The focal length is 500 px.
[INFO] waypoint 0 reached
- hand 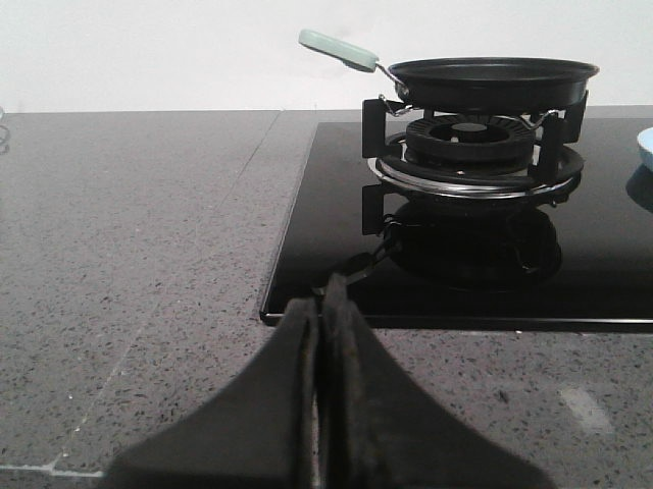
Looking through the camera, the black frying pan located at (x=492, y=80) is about 341 mm away.
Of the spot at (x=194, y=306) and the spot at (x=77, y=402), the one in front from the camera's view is the spot at (x=77, y=402).
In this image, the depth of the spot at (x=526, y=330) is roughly 243 mm.
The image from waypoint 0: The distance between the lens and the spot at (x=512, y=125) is 392 mm.
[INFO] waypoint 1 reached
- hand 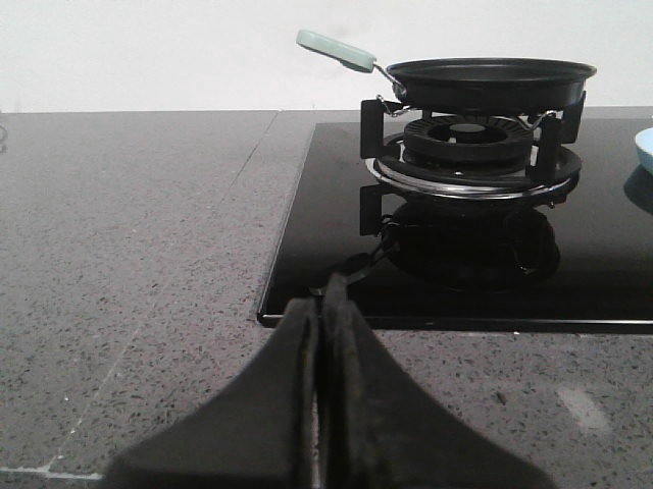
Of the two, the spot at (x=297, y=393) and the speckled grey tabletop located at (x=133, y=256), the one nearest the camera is the spot at (x=297, y=393).
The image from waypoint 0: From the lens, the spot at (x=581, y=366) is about 220 mm away.
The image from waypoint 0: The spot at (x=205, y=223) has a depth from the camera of 368 mm.
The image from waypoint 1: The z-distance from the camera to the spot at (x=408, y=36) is 672 mm.
